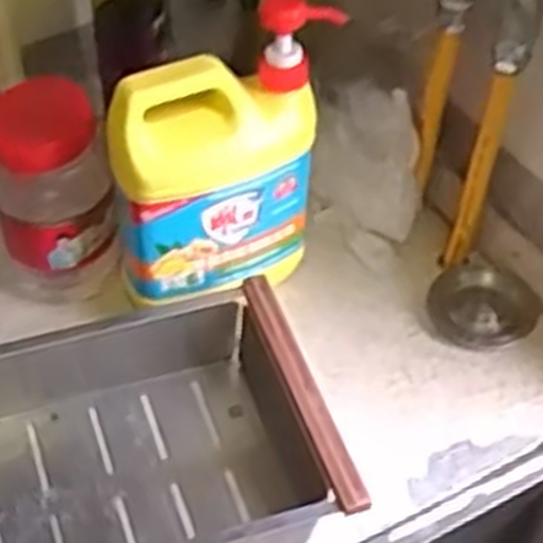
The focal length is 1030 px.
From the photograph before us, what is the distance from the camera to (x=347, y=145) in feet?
2.87

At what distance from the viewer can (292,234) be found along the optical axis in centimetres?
81.7

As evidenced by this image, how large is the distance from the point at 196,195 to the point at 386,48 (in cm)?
18.8

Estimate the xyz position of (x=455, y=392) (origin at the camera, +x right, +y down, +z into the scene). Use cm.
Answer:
(14.1, 9.4, 80.9)

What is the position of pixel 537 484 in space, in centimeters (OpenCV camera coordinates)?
(19.3, 15.6, 76.5)

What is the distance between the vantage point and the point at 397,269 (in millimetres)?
889

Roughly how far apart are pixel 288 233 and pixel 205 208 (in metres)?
0.09

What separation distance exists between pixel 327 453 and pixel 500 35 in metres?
0.30

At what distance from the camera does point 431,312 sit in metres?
0.86

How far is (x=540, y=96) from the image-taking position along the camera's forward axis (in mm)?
847

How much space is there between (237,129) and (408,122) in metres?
0.16

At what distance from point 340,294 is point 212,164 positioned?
20.4 cm

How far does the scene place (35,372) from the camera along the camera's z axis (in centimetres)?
75.6

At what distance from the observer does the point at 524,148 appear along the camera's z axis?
0.88 meters

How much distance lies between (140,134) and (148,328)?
15.4 cm

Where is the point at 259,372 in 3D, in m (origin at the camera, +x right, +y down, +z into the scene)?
(-0.010, 0.080, 0.818)

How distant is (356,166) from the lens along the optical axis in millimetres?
886

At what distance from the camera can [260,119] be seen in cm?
73.2
